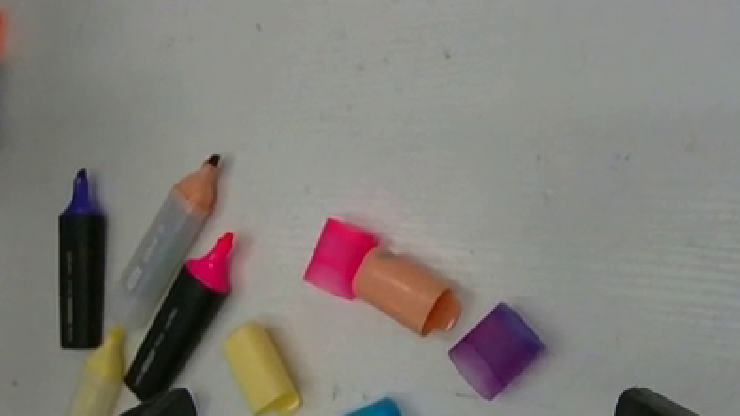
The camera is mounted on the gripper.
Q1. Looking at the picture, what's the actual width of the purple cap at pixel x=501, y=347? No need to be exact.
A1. 30 mm

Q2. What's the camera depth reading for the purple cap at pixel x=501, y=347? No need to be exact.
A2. 281 mm

